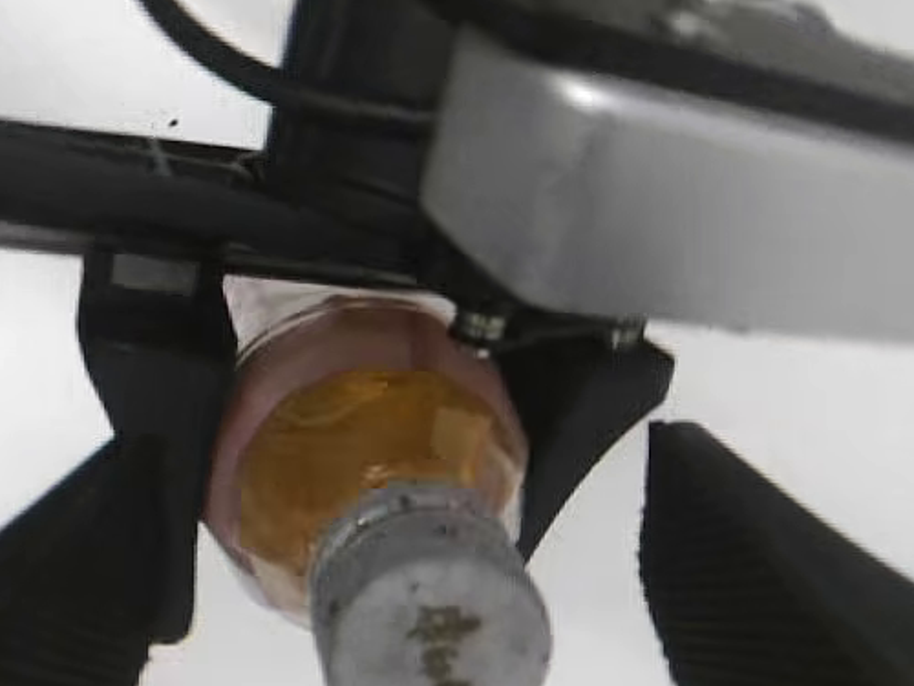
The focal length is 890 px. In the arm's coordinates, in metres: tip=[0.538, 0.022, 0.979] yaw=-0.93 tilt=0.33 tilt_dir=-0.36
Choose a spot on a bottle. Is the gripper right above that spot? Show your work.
Bottle: pixel (362, 434)
Spot straight below the gripper: (412, 497)
Offset right in the image ≈ -0.001 m
Offset up in the image ≈ 0.000 m
Image right, in the arm's axes = (cos(yaw), sin(yaw)) = (cos(-0.93), sin(-0.93)) = (0.598, -0.802)
Image up, in the arm's axes = (-sin(yaw), cos(yaw)) = (0.802, 0.598)
Move = offset right · image right + offset up · image up = -0.001 · (0.598, -0.802) + 0.000 · (0.802, 0.598) = (-0.001, 0.001) m
Target = tip + move = (0.538, 0.022) + (-0.001, 0.001) = (0.537, 0.023) m
Distance to move = √((-0.001)² + 0.001²) = 0.001 m
Lined up (within 0.02 m)? 0.001 < 0.02, so yes
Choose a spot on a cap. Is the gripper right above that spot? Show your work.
Cap: pixel (432, 635)
Spot straight below the gripper: (412, 497)
Offset right in the image ≈ -0.002 m
Offset up in the image ≈ -0.011 m
Image right, in the arm's axes = (cos(yaw), sin(yaw)) = (cos(-0.93), sin(-0.93)) = (0.598, -0.802)
Image up, in the arm's axes = (-sin(yaw), cos(yaw)) = (0.802, 0.598)
Move = offset right · image right + offset up · image up = -0.002 · (0.598, -0.802) + (-0.011) · (0.802, 0.598) = (-0.010, -0.005) m
Target = tip + move = (0.538, 0.022) + (-0.010, -0.005) = (0.528, 0.017) m
Distance to move = √((-0.010)² + (-0.005)²) = 0.011 m
Lined up (within 0.02 m)? 0.011 < 0.02, so yes
